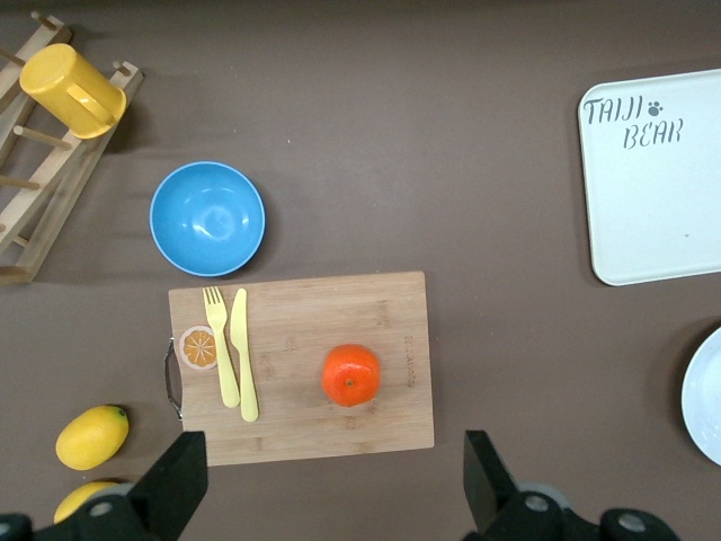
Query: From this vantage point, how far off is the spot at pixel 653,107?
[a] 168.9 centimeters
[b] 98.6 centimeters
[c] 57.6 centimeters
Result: c
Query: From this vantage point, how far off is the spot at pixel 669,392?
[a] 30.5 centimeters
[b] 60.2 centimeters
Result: b
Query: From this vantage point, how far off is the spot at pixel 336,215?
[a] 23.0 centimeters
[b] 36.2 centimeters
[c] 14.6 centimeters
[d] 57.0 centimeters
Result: d
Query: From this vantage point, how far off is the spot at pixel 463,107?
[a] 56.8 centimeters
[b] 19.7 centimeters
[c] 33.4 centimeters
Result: a
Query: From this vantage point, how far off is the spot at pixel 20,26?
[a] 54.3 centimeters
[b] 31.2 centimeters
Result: a
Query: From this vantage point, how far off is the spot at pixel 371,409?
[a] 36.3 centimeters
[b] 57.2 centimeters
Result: b
